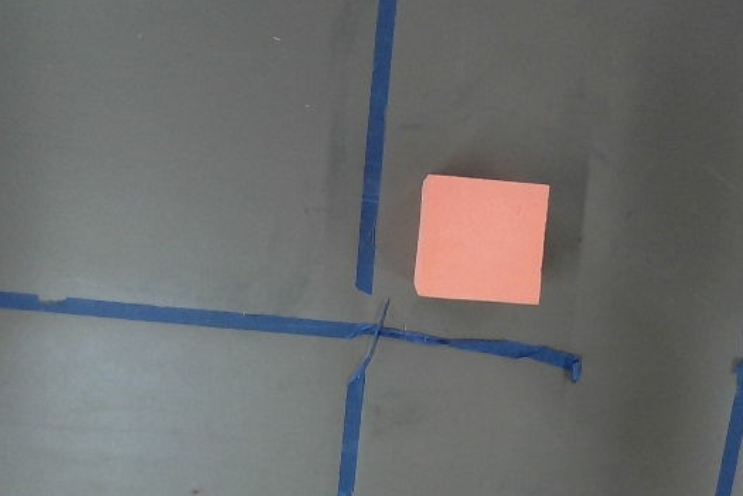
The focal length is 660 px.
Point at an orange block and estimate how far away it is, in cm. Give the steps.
Location: (483, 224)
Opposite edges: (419, 234), (542, 245)
Apparent size = √((542 − 419)² + (245 − 234)²) = 123 px
True size ≈ 6.1 cm
Distance from the camera = focal length × true size / apparent size = 660 × 6.1 / 123 = 32.7 cm
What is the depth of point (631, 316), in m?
0.395
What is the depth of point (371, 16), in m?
0.362
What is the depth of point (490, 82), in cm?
37.0
